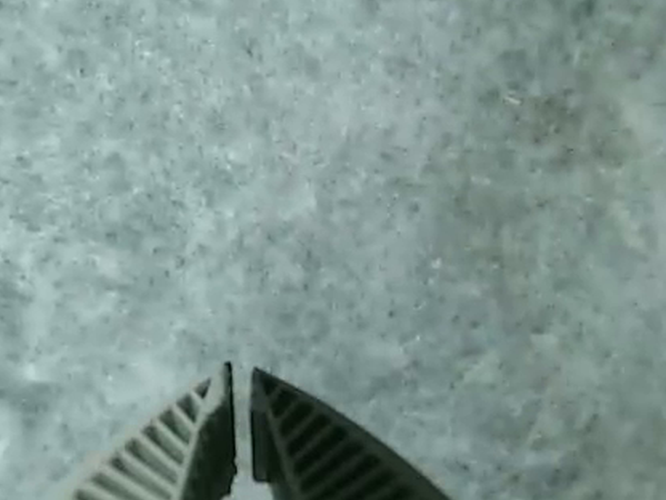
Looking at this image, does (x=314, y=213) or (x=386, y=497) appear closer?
(x=386, y=497)

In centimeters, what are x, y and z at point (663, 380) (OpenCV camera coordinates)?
(6.6, 2.6, 14.4)

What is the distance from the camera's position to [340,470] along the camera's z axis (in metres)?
0.099

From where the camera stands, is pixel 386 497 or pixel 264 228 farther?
pixel 264 228

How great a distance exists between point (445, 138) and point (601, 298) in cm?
4.4

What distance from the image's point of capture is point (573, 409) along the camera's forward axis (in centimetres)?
14.2

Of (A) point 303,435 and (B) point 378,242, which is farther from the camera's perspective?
(B) point 378,242

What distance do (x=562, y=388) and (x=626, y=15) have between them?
73 mm

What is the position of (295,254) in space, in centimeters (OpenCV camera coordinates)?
(-0.7, 0.1, 13.7)

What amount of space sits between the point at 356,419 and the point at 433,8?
79 millimetres

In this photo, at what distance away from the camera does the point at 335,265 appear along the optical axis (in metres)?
0.138

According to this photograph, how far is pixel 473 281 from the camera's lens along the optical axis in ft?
0.461

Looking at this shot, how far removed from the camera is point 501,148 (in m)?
0.142

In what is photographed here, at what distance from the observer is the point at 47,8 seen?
0.440 ft

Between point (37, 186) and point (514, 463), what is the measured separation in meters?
0.105

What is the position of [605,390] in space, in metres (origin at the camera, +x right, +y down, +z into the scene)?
(0.054, 0.028, 0.143)

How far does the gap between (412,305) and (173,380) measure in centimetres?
4.8

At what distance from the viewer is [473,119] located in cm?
14.1

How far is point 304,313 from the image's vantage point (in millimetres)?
137

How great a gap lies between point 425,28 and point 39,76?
0.072m

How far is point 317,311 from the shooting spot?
0.138 metres
